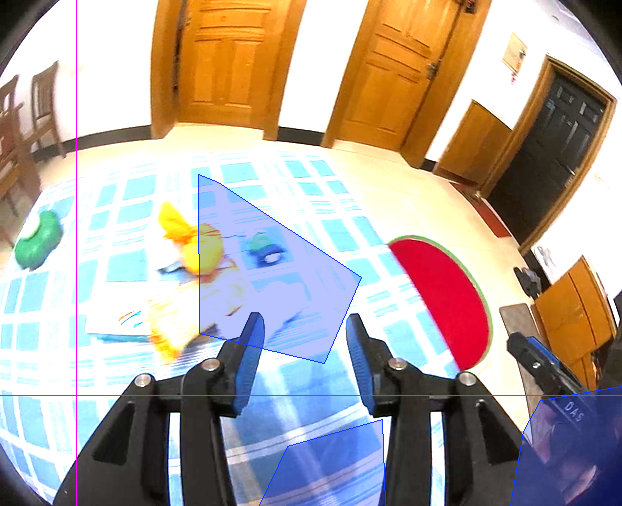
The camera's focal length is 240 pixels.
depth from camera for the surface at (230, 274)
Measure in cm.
19.5

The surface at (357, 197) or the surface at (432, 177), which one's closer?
surface at (357, 197)

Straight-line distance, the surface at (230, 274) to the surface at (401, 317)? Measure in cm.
17.3

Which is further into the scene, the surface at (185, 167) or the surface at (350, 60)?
surface at (350, 60)

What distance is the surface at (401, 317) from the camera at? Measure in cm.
23.0

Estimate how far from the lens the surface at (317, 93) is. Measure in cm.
137.5

